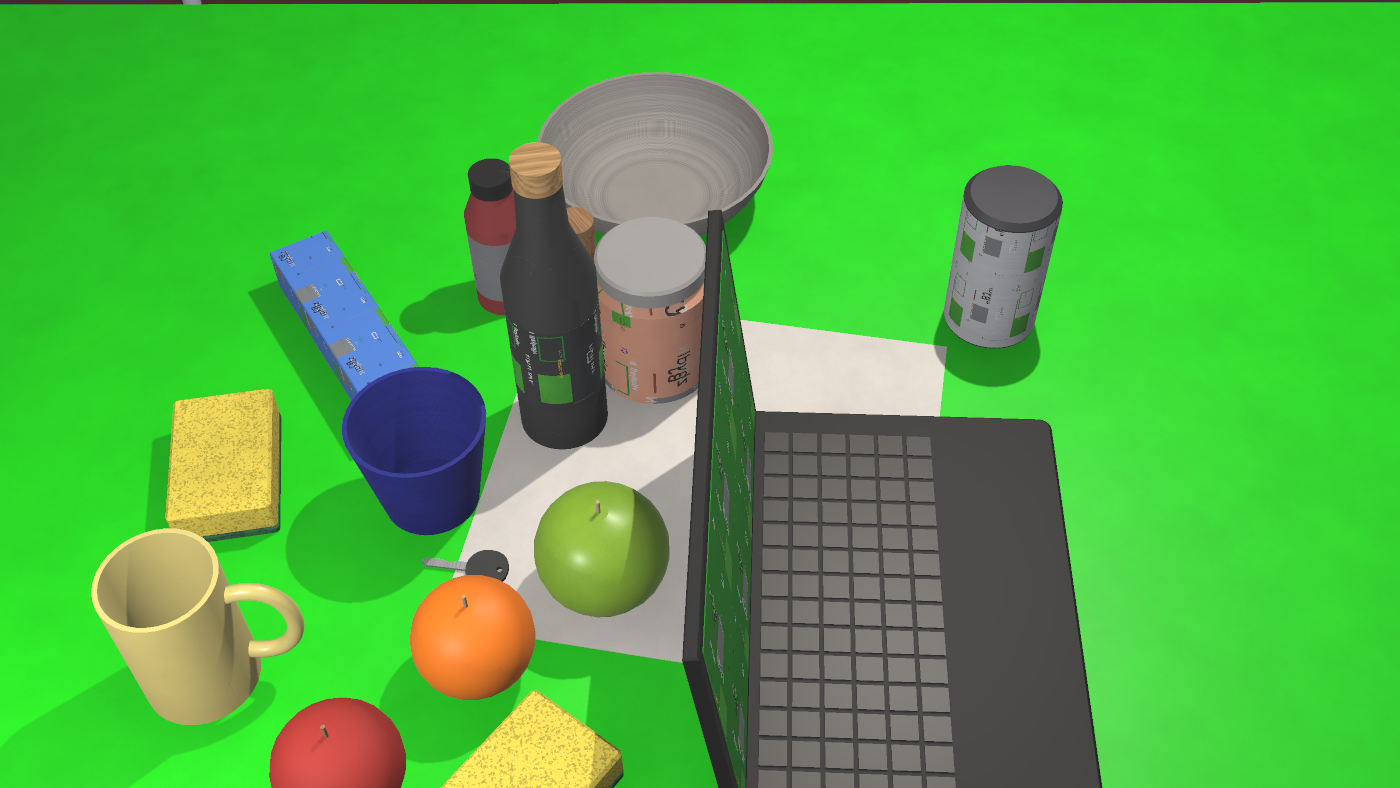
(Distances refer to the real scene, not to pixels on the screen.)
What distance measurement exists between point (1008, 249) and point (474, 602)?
1.383ft

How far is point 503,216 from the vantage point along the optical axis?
40.62 inches

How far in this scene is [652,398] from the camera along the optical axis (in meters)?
1.03

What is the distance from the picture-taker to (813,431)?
1009 mm

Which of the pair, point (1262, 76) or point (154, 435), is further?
point (1262, 76)

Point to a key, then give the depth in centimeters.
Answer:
(476,564), 95.2 centimeters

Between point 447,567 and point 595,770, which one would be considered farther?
point 447,567

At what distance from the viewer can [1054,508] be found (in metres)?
0.97

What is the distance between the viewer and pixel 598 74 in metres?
1.28

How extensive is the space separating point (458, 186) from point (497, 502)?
0.32 metres

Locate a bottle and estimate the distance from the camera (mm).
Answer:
(552, 309), 912 mm

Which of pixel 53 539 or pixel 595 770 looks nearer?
pixel 595 770

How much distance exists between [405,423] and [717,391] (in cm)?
26.7

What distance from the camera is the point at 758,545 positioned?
949 mm

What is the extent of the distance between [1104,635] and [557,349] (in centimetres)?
38.2

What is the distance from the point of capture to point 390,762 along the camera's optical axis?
2.666ft

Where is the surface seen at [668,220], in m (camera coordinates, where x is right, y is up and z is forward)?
(-0.021, 0.116, 1.001)

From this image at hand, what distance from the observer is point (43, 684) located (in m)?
0.90

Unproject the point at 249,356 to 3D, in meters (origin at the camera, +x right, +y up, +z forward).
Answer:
(-0.324, 0.027, 1.073)
